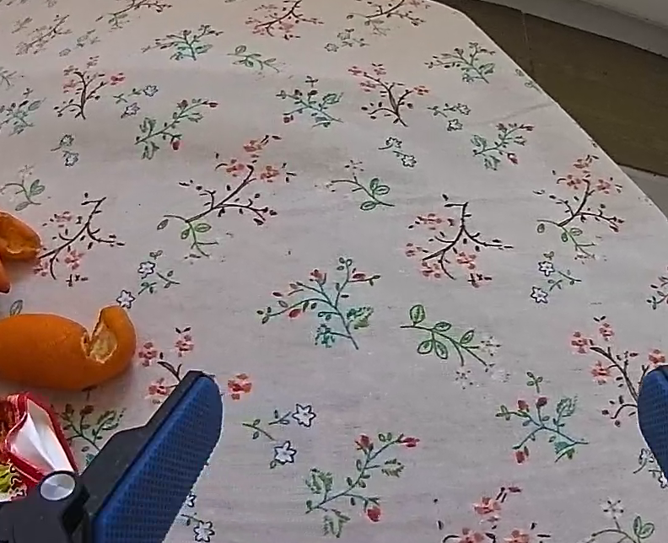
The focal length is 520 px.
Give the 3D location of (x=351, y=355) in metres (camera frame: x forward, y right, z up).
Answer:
(0.226, 0.007, -0.037)

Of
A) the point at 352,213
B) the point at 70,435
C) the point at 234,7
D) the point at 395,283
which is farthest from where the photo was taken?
the point at 234,7

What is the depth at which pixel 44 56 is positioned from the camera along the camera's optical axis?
325 millimetres

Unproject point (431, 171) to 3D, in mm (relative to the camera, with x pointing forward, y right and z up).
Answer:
(287, 54, 56)

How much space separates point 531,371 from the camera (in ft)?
0.733

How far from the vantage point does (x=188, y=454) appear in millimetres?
100

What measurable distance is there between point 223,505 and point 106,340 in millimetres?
81

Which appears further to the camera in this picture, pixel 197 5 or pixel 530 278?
pixel 197 5

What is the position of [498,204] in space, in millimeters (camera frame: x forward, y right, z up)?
(278, 91, 37)

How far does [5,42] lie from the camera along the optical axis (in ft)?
1.135

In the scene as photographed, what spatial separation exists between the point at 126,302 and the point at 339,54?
0.706ft

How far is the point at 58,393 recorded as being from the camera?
20.9 centimetres

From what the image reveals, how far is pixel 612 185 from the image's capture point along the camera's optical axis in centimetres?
28.9

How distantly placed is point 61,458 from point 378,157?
22.2cm

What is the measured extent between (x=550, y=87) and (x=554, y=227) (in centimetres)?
60.6

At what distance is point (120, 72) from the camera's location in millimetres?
308

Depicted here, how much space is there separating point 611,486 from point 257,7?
384mm

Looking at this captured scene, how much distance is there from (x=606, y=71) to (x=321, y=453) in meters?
0.892

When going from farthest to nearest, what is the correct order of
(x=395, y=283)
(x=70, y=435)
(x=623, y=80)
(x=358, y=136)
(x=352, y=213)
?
1. (x=623, y=80)
2. (x=358, y=136)
3. (x=352, y=213)
4. (x=395, y=283)
5. (x=70, y=435)

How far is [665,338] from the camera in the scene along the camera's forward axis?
231 millimetres

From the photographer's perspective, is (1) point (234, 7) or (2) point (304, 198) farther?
(1) point (234, 7)

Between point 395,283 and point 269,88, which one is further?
point 269,88

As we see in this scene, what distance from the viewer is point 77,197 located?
0.266 m
